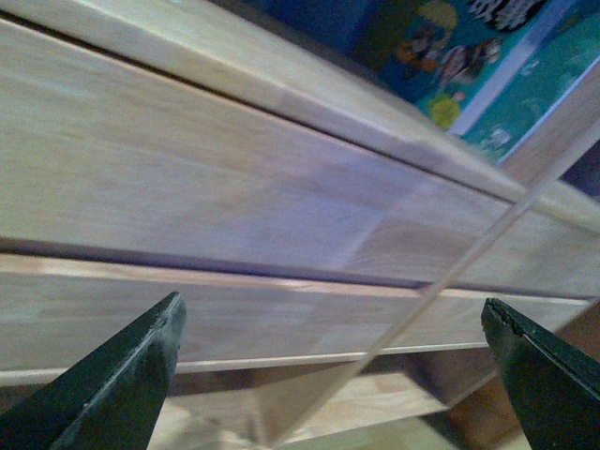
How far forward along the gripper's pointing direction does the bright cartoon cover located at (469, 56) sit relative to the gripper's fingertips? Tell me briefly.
The bright cartoon cover located at (469, 56): 38.9 cm.

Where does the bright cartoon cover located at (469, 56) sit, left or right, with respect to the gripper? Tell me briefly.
From what I can see, right.

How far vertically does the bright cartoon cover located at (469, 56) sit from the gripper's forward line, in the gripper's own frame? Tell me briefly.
Looks like 2.9 cm up.

